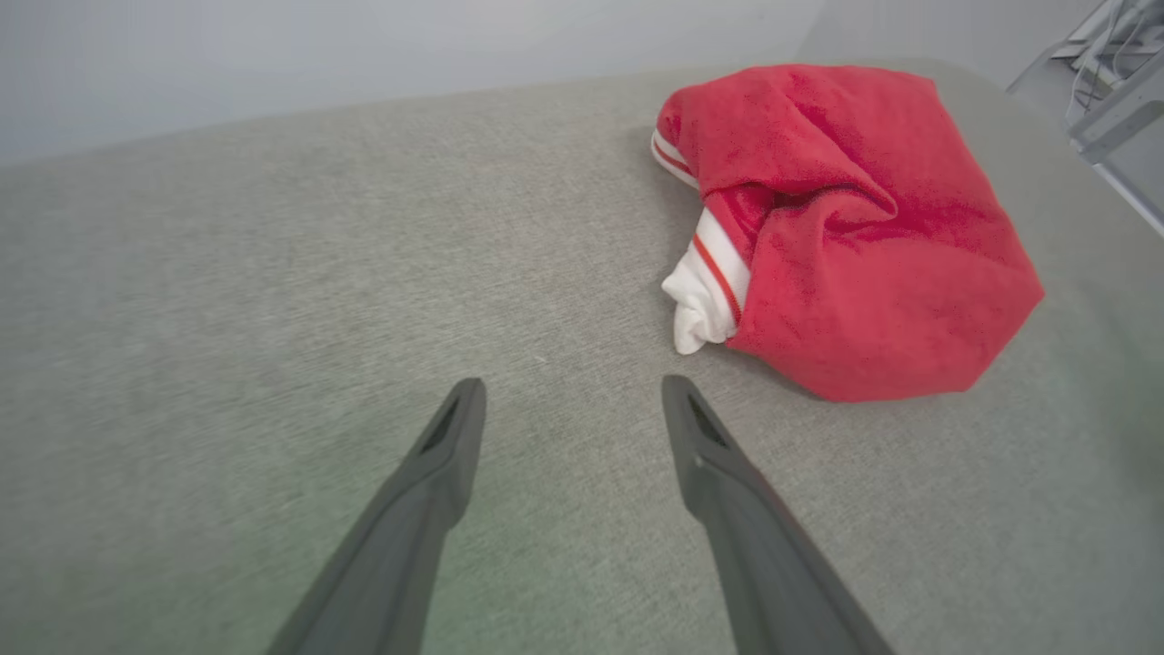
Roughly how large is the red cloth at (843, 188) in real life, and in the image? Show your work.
Actual size: about 15.7 cm
Endpoints: (804, 65), (910, 396)
Apparent size = sqrt((910 - 804)^2 + (396 - 65)^2) = 348 px
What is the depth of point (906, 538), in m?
0.175
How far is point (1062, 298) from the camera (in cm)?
29.8
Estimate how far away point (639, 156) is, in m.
0.263
